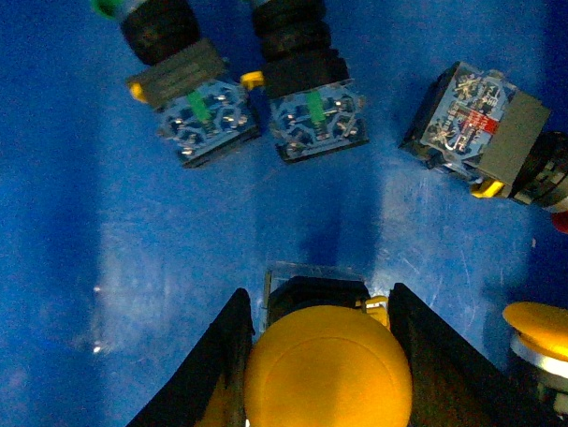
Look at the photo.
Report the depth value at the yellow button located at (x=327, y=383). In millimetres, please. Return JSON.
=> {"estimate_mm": 79}
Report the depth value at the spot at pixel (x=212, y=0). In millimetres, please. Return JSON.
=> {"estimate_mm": 170}
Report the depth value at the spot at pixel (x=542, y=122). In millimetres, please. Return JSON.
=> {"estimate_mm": 138}
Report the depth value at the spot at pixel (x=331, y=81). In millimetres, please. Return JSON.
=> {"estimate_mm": 139}
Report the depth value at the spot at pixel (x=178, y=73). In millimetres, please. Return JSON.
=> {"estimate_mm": 139}
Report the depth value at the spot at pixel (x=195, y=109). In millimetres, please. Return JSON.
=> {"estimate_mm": 142}
